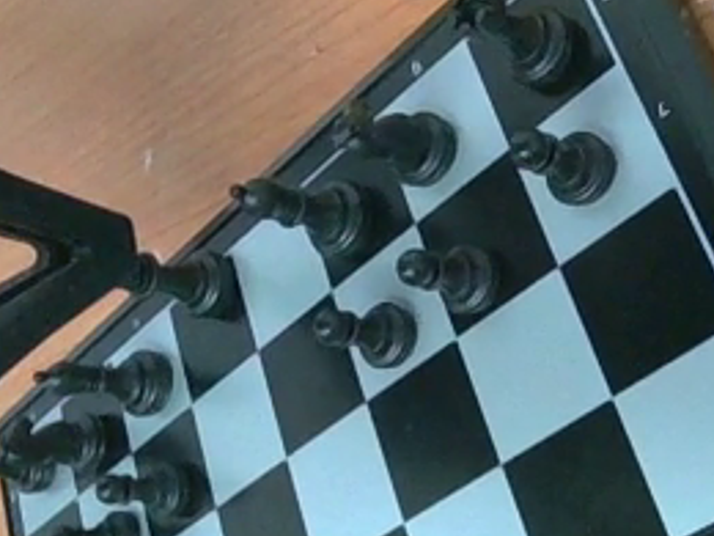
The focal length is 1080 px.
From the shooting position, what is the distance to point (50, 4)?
0.446 meters

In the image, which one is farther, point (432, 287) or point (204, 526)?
point (204, 526)

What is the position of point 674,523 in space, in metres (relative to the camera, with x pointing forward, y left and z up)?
(0.198, -0.061, -0.049)

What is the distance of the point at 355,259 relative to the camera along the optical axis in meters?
0.274

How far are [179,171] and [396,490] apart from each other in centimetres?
15.5

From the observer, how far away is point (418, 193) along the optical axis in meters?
0.261

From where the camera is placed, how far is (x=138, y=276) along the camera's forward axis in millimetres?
286

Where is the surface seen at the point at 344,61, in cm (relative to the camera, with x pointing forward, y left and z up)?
(31.4, 0.3, 5.8)

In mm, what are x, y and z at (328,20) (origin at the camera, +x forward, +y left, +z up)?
(322, 7, 72)

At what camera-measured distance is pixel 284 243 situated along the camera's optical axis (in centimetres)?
29.4

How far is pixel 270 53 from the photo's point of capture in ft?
1.115

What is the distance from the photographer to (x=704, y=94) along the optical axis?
0.209m

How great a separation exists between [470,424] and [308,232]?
66 millimetres

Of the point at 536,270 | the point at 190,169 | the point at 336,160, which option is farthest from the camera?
the point at 190,169

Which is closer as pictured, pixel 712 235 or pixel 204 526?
pixel 712 235

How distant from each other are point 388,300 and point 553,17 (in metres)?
0.077

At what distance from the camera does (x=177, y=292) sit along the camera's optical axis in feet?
1.012

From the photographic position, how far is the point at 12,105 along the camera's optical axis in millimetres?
456

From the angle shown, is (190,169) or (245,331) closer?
(245,331)

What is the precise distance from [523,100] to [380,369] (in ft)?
0.238

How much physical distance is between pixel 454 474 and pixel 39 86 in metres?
0.273

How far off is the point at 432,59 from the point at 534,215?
0.054 m

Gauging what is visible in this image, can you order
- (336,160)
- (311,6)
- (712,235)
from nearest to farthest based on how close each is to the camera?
(712,235)
(336,160)
(311,6)
